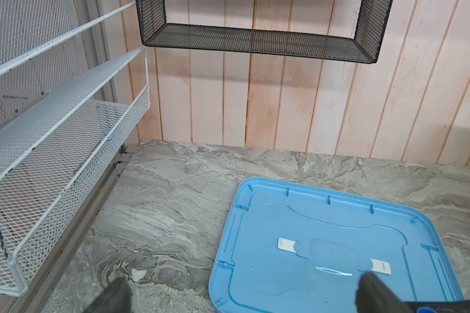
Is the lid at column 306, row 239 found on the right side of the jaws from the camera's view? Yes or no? Yes.
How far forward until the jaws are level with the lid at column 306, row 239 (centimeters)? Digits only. 28
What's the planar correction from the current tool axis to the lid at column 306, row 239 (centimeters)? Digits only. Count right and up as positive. 10, -28
